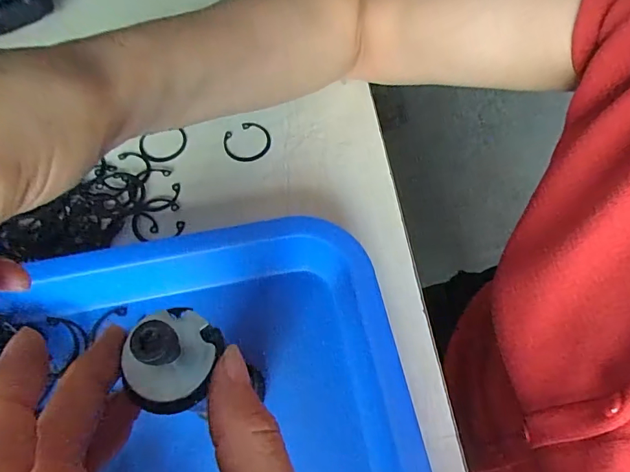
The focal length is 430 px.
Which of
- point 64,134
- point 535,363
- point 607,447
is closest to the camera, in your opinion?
point 64,134

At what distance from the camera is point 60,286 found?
260mm

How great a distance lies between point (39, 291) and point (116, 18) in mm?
355

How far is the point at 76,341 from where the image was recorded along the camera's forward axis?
0.266 metres

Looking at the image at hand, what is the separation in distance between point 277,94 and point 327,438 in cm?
21.4

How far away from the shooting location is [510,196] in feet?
3.803

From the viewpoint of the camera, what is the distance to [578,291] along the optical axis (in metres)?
0.209

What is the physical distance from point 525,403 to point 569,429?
3.5 centimetres

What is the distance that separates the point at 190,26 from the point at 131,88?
0.196 ft

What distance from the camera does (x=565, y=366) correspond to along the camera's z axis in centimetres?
21.5

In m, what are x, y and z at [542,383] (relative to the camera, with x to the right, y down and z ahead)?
(0.120, 0.078, 0.230)

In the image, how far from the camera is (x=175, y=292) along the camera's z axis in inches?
11.08

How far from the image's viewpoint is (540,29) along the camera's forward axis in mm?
217

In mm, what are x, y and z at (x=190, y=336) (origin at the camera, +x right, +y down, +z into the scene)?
(-43, 34, 149)

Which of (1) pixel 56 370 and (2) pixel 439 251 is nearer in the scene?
(1) pixel 56 370

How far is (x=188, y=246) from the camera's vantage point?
0.264m

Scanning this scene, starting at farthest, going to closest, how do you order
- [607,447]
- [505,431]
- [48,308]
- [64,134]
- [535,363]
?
1. [505,431]
2. [48,308]
3. [535,363]
4. [607,447]
5. [64,134]

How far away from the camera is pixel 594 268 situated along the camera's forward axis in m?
0.201

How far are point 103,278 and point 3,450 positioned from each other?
183 millimetres

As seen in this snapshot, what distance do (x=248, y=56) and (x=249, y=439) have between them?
0.617ft

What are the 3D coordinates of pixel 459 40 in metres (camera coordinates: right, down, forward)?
(0.084, -0.114, 0.252)

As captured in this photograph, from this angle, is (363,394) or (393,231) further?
(393,231)

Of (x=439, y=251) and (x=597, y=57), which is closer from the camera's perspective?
(x=597, y=57)
